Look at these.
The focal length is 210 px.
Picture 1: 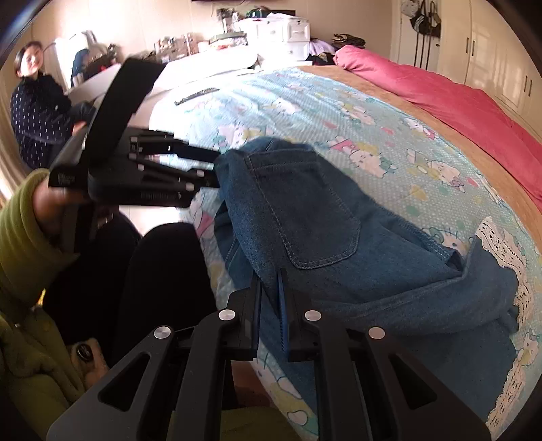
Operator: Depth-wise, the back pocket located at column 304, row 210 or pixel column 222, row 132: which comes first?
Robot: The back pocket located at column 304, row 210
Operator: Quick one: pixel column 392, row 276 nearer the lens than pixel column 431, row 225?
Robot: Yes
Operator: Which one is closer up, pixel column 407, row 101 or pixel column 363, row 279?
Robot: Pixel column 363, row 279
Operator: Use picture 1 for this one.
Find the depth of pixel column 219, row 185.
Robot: 188 millimetres
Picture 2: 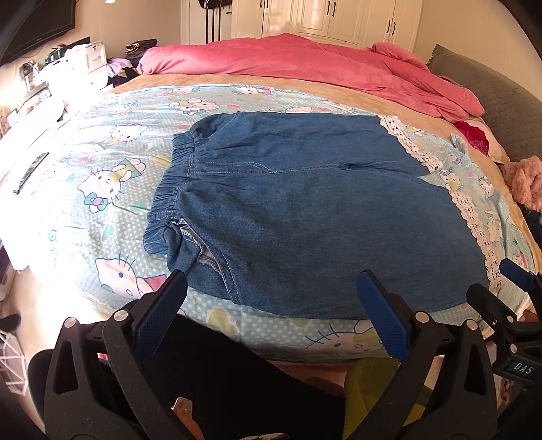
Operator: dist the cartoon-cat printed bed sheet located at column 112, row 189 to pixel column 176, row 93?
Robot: 404 millimetres
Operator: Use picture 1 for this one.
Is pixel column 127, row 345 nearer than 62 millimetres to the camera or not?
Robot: No
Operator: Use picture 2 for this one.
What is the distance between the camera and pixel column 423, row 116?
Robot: 658 millimetres
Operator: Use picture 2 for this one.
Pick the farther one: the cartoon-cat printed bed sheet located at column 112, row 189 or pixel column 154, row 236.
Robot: The cartoon-cat printed bed sheet located at column 112, row 189
